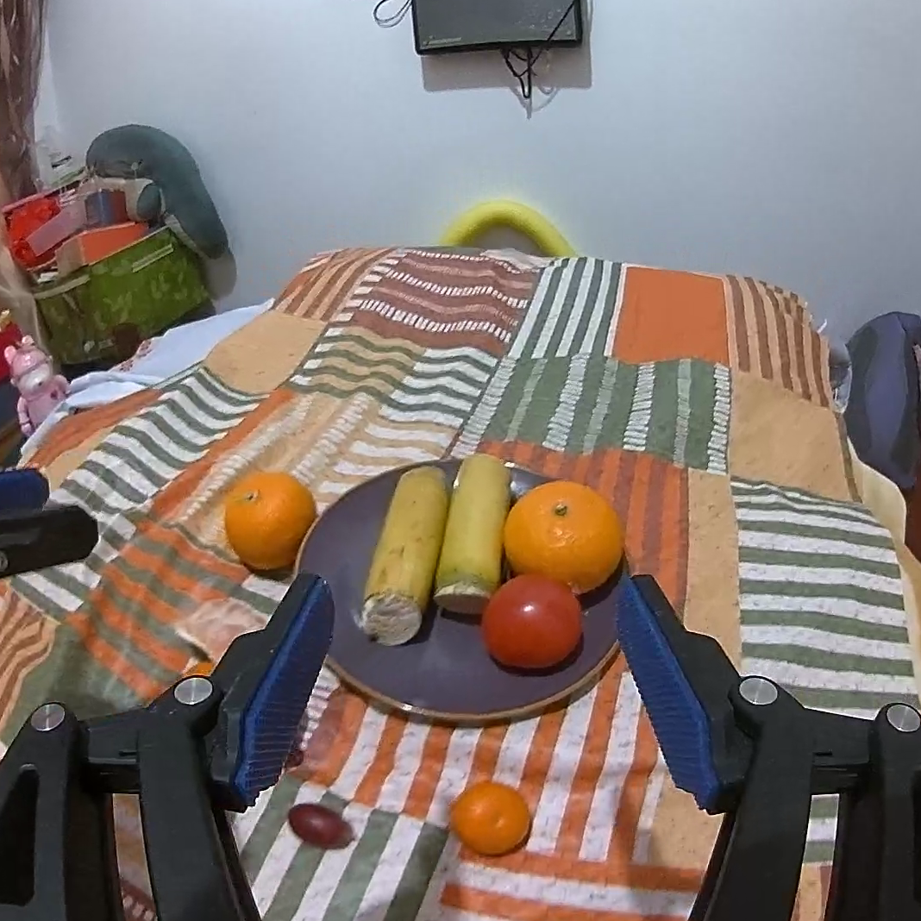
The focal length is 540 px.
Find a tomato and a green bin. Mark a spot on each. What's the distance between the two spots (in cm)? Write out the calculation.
Tomato: pixel (533, 622), depth ≈ 23.8 cm
Green bin: pixel (117, 290), depth ≈ 120.3 cm
Gap across the image ≈ 115.5 cm
Depth gap = 120.3 - 23.8 = 96.5 cm
Total distance = √(gap across the image² + depth gap²) = √(115.5² + 96.5²) = 150.5 cm
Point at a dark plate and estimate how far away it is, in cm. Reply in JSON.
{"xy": [454, 682], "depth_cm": 24.7}
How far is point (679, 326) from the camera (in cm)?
48.5
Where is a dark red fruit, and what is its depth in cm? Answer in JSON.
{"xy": [320, 824], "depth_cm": 18.1}
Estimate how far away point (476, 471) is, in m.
0.334
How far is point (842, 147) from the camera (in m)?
0.893
